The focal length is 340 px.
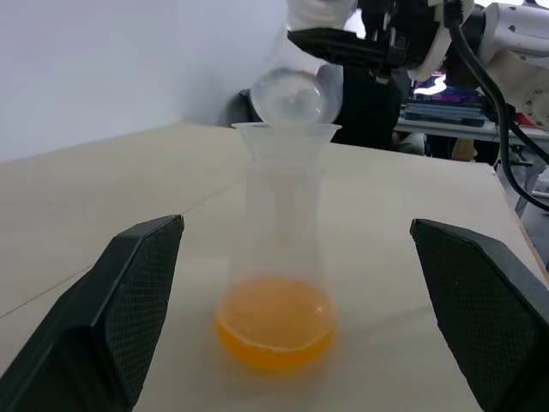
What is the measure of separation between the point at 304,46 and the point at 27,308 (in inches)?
11.75

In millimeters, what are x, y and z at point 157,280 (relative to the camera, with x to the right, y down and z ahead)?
(-27, 17, 78)

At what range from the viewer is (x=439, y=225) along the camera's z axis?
3.55 inches

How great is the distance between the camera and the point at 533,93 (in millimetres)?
245

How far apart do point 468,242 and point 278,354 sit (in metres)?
0.17

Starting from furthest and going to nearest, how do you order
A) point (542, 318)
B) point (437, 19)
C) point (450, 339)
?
point (437, 19), point (450, 339), point (542, 318)

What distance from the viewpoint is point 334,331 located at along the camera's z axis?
0.849 feet

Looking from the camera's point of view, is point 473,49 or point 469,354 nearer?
point 469,354

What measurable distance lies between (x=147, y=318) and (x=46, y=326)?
0.065ft

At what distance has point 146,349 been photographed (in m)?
0.07

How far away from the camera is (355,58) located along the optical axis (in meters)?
0.25

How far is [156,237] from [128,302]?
0.062ft

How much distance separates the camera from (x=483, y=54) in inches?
9.73

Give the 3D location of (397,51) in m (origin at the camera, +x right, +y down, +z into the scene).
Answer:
(0.085, -0.107, 0.229)

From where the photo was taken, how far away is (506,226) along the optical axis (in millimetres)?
461

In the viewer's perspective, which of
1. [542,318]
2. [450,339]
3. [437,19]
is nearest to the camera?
[542,318]

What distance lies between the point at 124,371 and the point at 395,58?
245mm

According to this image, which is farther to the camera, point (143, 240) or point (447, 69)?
point (447, 69)

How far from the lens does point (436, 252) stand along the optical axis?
0.09 m

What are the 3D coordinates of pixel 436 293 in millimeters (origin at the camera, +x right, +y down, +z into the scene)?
(42, 22, 86)

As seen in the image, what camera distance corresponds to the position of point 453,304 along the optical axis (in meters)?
0.08

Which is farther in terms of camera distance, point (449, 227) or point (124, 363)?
point (449, 227)

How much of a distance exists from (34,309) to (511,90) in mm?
408
